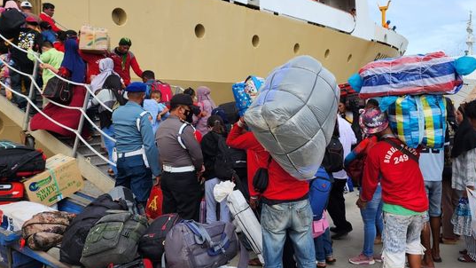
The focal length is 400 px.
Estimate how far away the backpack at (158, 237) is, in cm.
263.5
